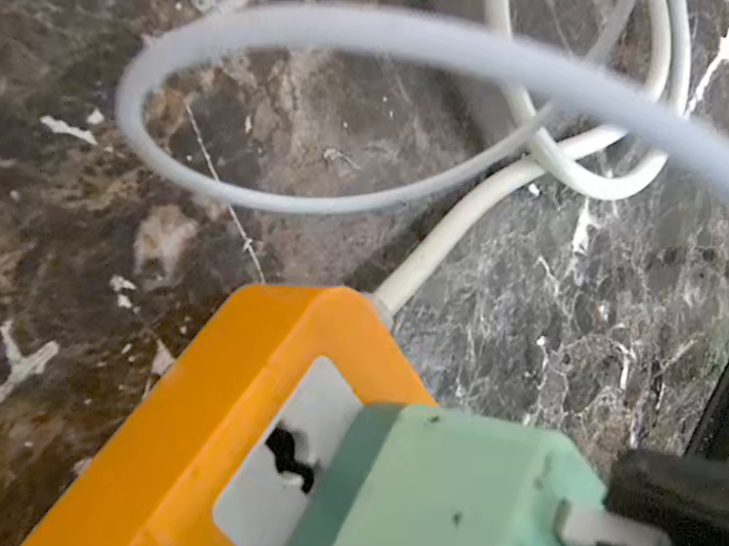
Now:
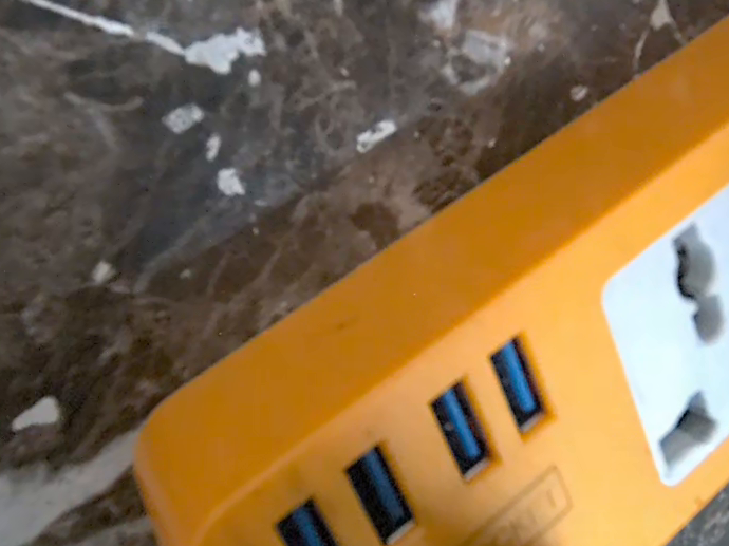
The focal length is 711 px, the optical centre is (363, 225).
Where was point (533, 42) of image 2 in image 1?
[16, 443]
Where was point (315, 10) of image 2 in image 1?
out of view
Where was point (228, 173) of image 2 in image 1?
out of view
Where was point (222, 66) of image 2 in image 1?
out of view
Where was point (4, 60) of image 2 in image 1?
out of view
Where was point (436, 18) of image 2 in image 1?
out of view
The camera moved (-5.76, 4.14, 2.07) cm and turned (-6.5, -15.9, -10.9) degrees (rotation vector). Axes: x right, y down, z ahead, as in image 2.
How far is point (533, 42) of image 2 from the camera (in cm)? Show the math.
Match in image 1: (16, 443)
Lens distortion: small, but non-square pixels can throw off triangulation
Depth ≈ 12.1 cm
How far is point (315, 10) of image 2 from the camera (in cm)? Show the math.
Match in image 1: out of view, so can't triangulate
Depth ≈ 10.4 cm
